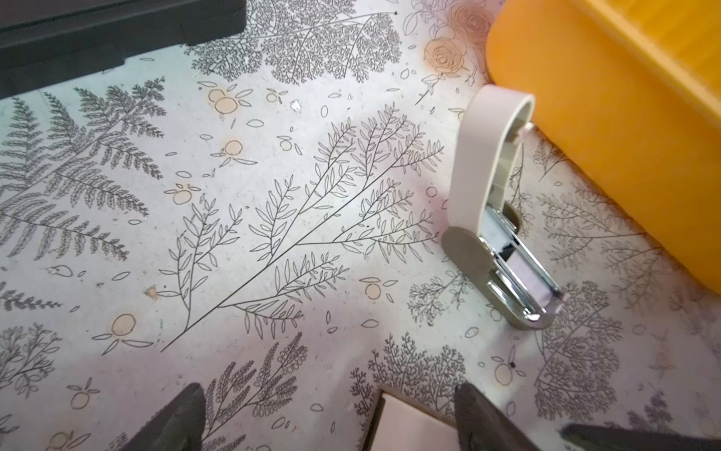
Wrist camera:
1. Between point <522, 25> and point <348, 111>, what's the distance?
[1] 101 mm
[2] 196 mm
1
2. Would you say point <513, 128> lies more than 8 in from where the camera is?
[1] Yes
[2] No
2
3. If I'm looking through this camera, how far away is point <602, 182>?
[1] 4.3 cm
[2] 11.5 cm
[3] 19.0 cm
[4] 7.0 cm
3
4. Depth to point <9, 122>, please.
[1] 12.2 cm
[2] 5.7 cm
1
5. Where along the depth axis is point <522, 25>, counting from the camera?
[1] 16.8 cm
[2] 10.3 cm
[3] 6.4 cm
1
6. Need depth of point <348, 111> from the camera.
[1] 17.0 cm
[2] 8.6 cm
1
